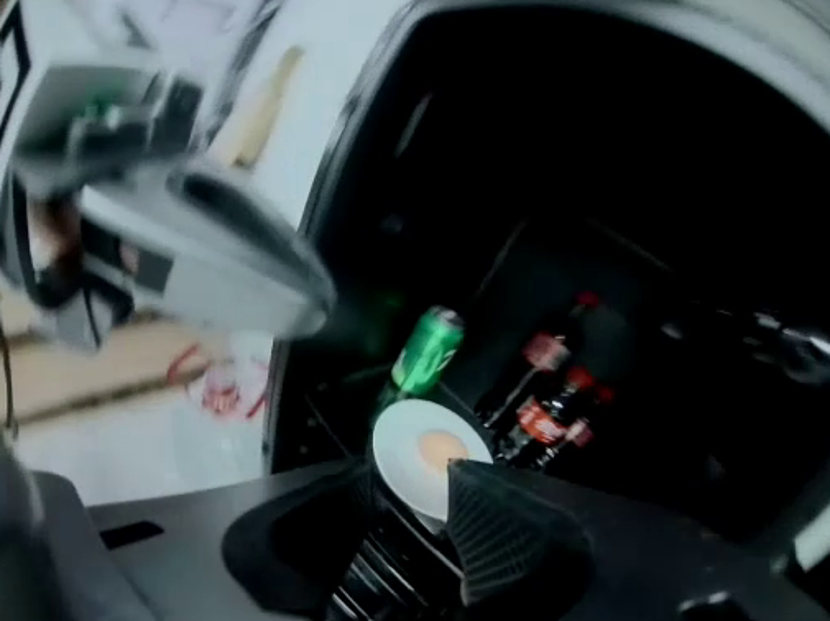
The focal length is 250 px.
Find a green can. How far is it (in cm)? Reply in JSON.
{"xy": [426, 349], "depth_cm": 31.9}
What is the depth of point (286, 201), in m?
0.987
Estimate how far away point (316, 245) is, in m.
0.191
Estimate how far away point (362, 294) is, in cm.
26.0
